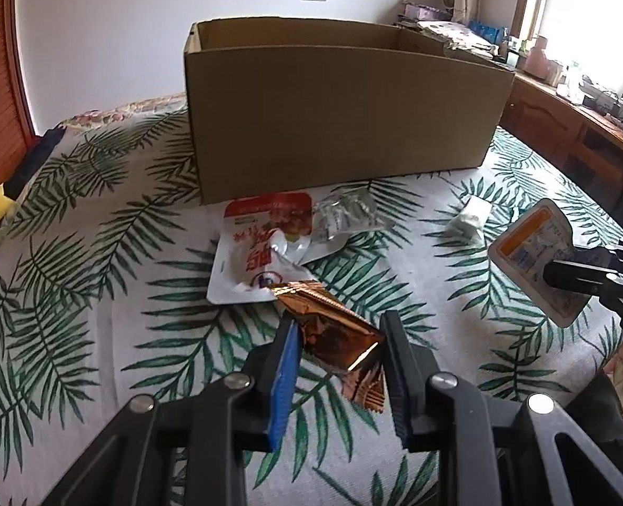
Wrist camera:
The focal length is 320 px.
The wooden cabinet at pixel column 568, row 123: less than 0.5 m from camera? no
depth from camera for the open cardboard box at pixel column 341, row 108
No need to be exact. 0.23 m
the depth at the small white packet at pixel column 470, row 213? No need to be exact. 0.24 m
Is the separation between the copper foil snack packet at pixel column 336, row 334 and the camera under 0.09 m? no
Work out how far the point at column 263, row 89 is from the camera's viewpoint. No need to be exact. 0.20 m
